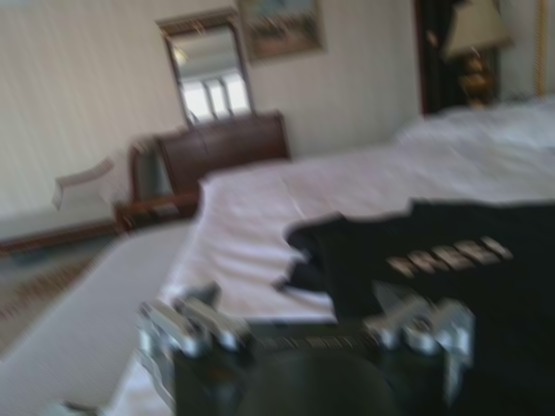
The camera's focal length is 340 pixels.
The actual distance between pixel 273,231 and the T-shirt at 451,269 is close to 0.40 meters.
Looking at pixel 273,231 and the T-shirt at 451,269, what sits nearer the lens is the T-shirt at 451,269.
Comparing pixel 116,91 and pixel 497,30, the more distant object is pixel 116,91.
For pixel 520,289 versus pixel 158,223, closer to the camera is pixel 520,289.
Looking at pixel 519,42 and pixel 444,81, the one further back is pixel 444,81.
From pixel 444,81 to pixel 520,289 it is 3.68 meters.
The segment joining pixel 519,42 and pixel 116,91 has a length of 3.39 meters.
